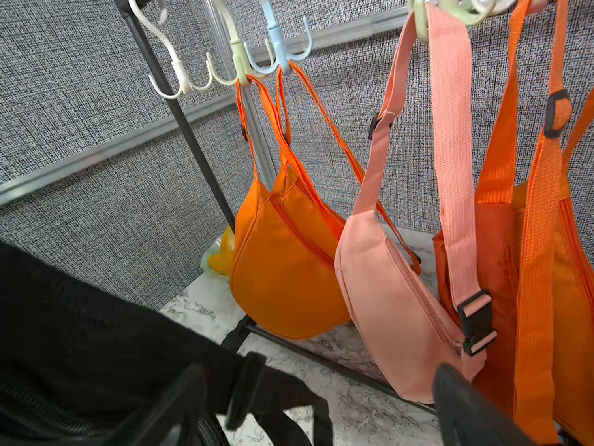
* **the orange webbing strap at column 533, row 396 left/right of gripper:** right
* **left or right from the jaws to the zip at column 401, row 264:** right
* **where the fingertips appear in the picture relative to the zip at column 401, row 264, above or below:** below
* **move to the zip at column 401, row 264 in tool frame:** right by 11.9 cm / down by 13.0 cm / forward by 27.1 cm
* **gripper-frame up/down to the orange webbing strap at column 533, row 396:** down by 17.3 cm
